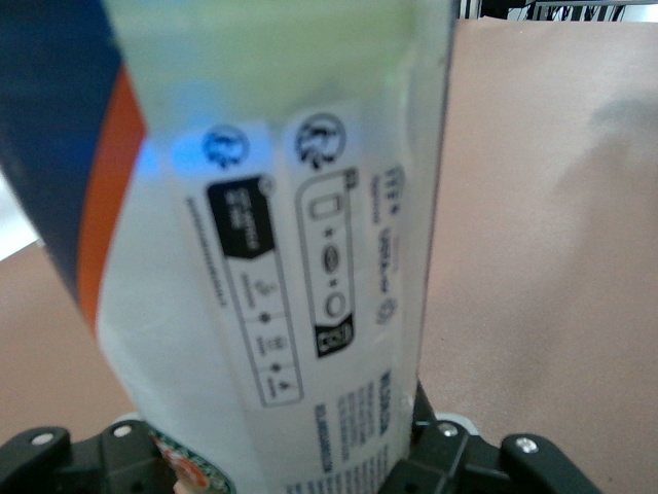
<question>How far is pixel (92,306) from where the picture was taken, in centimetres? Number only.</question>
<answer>6.0</answer>
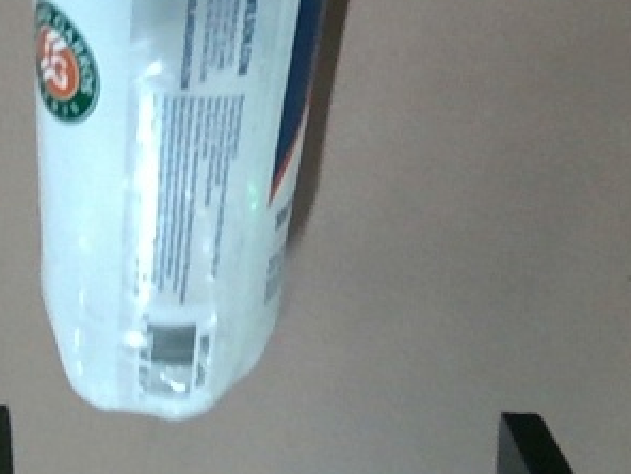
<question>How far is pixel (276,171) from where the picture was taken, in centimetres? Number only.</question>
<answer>21.5</answer>
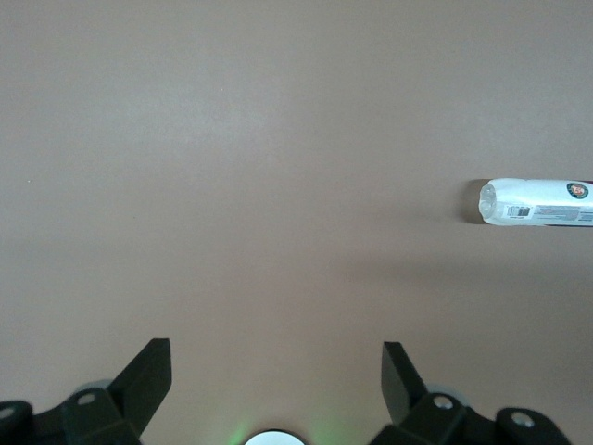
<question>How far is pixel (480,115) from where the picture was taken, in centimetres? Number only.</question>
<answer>57.9</answer>
